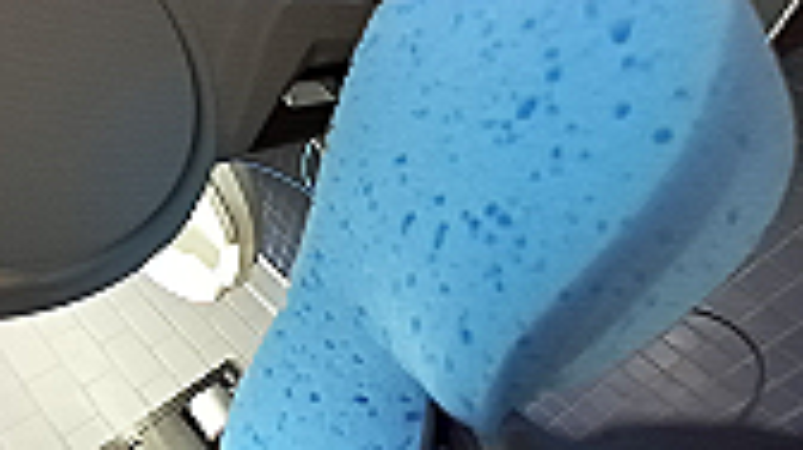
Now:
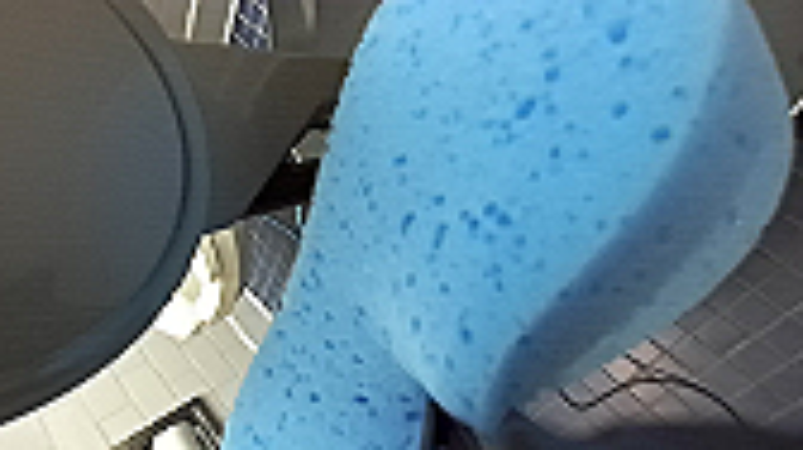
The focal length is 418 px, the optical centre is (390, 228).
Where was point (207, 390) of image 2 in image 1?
[236, 356]
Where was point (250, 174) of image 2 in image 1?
[254, 111]
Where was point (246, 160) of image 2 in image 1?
[248, 97]
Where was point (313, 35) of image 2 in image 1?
out of view
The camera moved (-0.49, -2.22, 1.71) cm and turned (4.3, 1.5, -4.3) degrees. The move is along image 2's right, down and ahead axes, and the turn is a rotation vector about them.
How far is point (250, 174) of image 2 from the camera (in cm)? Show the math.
Same point in image 1: (254, 111)
Lens distortion: small
With the camera's turn undone = (254, 111) rotated by (-4.3, -1.5, 4.3) degrees = (252, 133)
Disparity in y = 133 − 174 = -41 px
Pixels from centre = 133 − 228 = -95 px
Depth = (focal length × move down − pixels from centre × move ahead) ÷ disparity = (418 × (-2.22) − (-95) × 1.71) ÷ (-41) = (-927.96 − (-162.45)) ÷ (-41) = -765.51 ÷ (-41) = 18.7 cm
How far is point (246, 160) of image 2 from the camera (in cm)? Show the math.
Same point in image 1: (248, 97)
Lens distortion: small
With the camera's turn undone = (248, 97) rotated by (-4.3, -1.5, 4.3) degrees = (248, 119)
Disparity in y = 119 − 160 = -41 px
Pixels from centre = 119 − 228 = -109 px
Depth = (focal length × move down − pixels from centre × move ahead) ÷ disparity = (418 × (-2.22) − (-109) × 1.71) ÷ (-41) = (-927.96 − (-186.39)) ÷ (-41) = -741.57 ÷ (-41) = 18.1 cm
